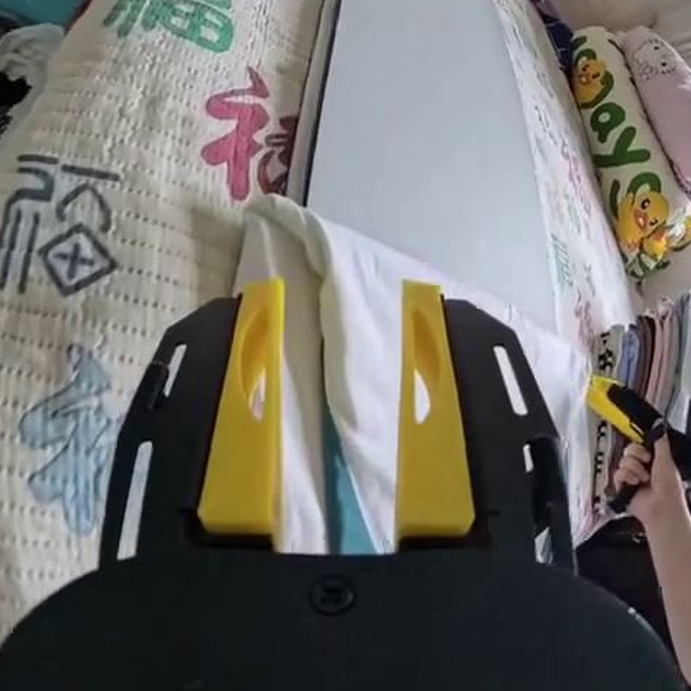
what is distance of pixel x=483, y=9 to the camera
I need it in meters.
About 0.611 m
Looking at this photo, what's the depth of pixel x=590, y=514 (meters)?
About 0.613 m
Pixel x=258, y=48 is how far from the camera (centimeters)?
About 23.5 cm
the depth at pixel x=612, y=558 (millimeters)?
About 973 mm
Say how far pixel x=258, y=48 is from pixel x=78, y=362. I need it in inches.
About 9.5 in
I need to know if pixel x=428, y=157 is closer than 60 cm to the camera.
Yes
